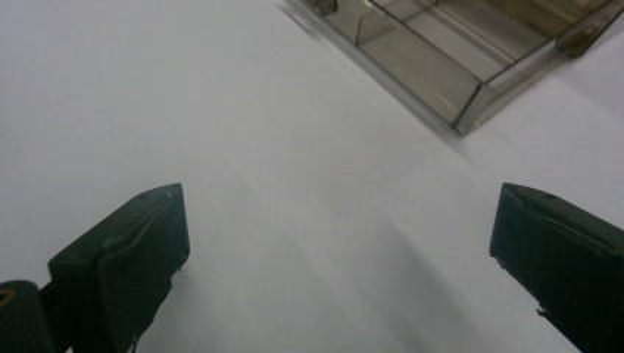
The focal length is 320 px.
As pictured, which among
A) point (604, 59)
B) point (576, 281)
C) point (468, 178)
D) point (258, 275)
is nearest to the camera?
point (576, 281)

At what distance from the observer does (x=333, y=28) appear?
0.634ft

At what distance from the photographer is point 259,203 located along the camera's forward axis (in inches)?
5.52

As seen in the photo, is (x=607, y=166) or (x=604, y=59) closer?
(x=607, y=166)

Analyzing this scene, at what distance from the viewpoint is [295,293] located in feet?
0.41

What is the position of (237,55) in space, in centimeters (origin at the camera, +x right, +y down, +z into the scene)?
(-4.2, -6.8, 18.0)

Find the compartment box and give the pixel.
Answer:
(449,50)

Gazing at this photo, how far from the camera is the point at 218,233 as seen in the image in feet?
0.44

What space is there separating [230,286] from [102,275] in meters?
0.07

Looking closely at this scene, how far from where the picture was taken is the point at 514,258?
82 mm

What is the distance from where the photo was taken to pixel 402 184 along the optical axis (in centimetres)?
14.7

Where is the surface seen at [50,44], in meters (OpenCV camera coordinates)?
(-0.144, -0.073, 0.176)

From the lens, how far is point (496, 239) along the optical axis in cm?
8.7

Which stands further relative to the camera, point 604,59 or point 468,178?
point 604,59

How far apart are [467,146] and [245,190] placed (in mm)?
110

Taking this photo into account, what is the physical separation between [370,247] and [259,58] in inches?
4.71

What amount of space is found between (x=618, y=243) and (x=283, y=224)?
10.4 centimetres

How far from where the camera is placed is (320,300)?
0.12m
